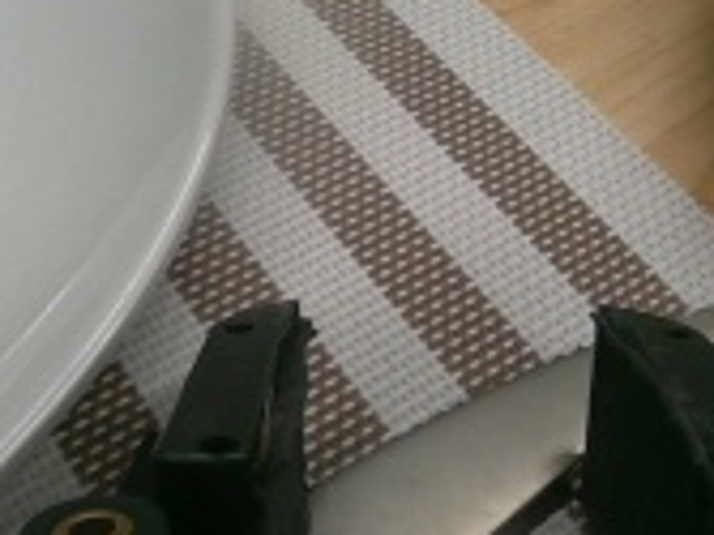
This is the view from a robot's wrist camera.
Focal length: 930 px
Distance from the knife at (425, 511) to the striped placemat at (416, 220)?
2.1in
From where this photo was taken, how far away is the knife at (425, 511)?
3.6in
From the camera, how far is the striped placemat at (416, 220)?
5.2in
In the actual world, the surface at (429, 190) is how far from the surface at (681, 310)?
1.5in
